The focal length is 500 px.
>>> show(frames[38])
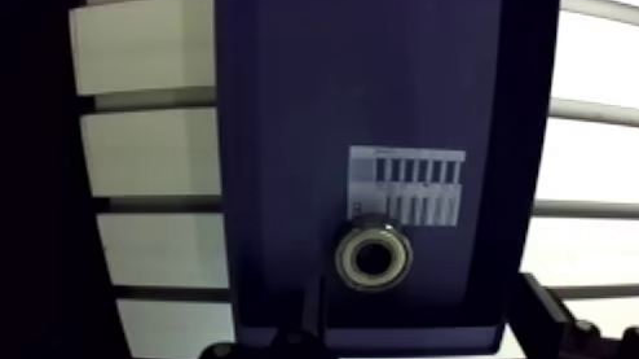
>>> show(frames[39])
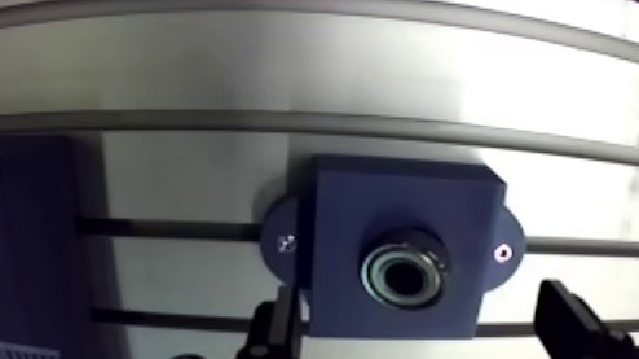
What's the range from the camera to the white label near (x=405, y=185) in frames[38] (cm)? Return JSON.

{"result_cm": 21}

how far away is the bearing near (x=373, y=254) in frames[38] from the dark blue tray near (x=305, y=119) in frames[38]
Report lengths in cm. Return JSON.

{"result_cm": 7}

